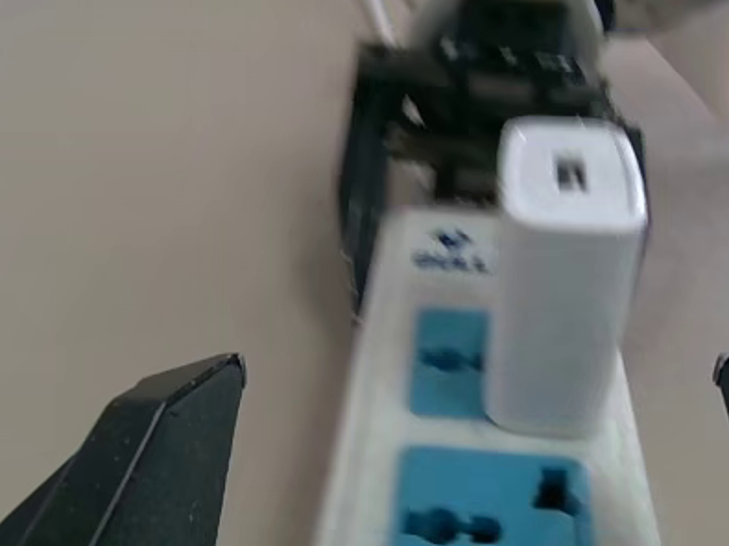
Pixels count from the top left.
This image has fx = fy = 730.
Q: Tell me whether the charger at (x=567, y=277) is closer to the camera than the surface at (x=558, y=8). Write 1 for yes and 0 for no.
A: 1
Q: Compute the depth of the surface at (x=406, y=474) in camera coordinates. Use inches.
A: 4.8in
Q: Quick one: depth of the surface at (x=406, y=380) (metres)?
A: 0.145m
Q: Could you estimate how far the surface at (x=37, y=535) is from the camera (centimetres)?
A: 6.2cm
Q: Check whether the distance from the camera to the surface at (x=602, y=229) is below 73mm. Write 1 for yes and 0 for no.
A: 0
